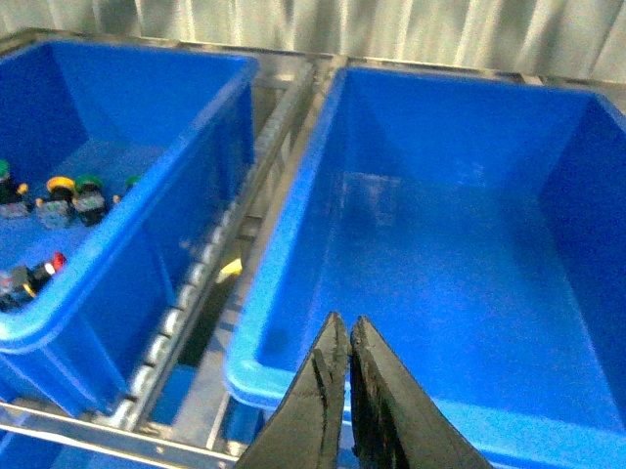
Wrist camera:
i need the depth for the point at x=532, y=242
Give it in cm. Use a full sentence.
The point at x=532, y=242 is at a depth of 56.2 centimeters.
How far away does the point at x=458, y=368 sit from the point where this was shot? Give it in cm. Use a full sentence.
In this image, the depth of the point at x=458, y=368 is roughly 41.2 centimeters.
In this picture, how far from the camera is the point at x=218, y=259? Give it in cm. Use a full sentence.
From the lens, the point at x=218, y=259 is about 50.2 centimeters away.
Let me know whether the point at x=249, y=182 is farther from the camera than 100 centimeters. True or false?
false
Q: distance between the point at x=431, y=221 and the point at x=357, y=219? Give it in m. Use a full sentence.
The estimated distance from the point at x=357, y=219 to the point at x=431, y=221 is 0.113 meters.
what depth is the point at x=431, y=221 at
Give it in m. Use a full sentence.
Seen from the camera, the point at x=431, y=221 lies at a depth of 0.594 meters.
